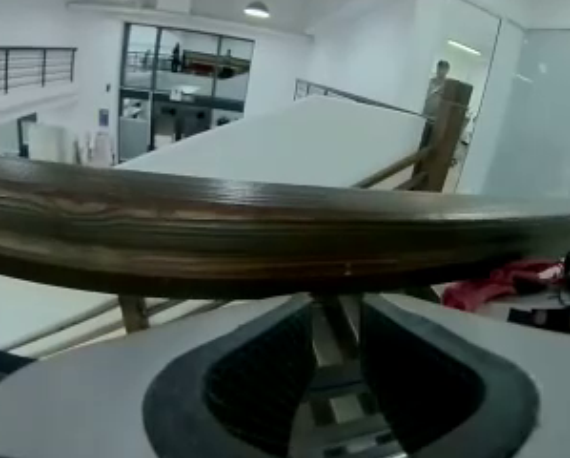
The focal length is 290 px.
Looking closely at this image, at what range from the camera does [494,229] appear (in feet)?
0.76

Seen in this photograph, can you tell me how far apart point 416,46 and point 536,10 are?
192.0 centimetres

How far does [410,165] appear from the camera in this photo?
6.186 feet

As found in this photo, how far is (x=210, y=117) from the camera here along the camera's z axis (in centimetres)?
767.5

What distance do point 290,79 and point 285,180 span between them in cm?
624.3

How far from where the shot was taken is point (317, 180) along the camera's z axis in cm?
191.2

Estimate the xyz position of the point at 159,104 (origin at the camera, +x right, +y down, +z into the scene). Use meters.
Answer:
(-3.603, -3.252, 7.360)

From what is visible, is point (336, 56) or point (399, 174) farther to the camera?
point (336, 56)

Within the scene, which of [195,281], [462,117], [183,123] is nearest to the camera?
[195,281]

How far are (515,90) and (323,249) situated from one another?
4.20 meters

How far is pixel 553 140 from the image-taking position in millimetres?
2293

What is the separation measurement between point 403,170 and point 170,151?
1.59m

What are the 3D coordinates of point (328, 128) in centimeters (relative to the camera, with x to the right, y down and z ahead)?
(27.2, -63.8, 175.5)

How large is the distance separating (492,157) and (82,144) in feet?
31.13

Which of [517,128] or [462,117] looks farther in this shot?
[517,128]

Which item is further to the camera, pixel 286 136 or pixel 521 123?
pixel 521 123

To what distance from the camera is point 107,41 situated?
6.01 meters

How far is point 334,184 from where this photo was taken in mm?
1938

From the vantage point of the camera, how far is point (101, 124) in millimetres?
7091

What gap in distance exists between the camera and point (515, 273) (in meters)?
0.24

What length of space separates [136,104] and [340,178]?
763.0cm

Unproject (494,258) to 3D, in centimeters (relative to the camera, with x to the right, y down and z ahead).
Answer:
(20.4, 4.0, 24.5)

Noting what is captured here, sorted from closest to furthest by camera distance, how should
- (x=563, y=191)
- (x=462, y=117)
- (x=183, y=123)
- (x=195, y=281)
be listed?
(x=195, y=281) < (x=462, y=117) < (x=563, y=191) < (x=183, y=123)
